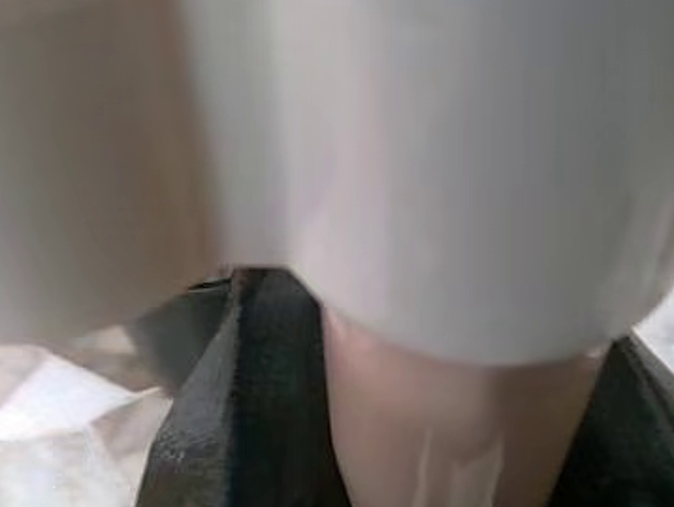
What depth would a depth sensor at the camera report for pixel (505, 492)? It's 6 cm away.
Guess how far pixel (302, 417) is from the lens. Looks like 6 cm.
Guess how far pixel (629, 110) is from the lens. 5 cm or so.
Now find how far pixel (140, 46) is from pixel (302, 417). roughly 3 cm
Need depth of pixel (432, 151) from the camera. 5 cm from the camera.
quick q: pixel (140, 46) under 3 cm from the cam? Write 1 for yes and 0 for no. 0
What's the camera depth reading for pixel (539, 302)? Pixel (539, 302) sits about 6 cm away.
